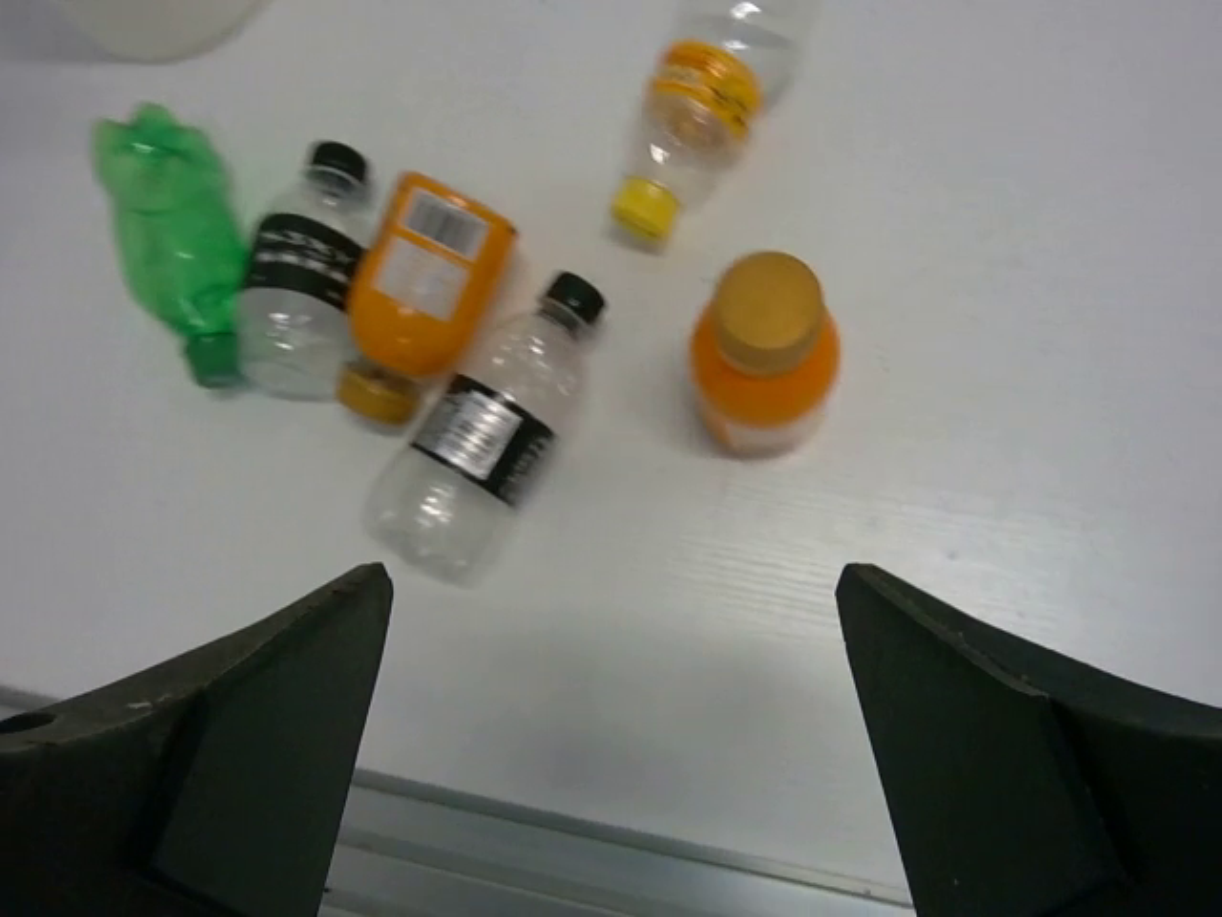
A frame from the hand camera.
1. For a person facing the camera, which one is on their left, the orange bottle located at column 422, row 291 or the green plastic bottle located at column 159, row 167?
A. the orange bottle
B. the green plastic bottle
A
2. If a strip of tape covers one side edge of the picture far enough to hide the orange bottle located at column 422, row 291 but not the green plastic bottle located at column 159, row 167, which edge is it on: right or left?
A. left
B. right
B
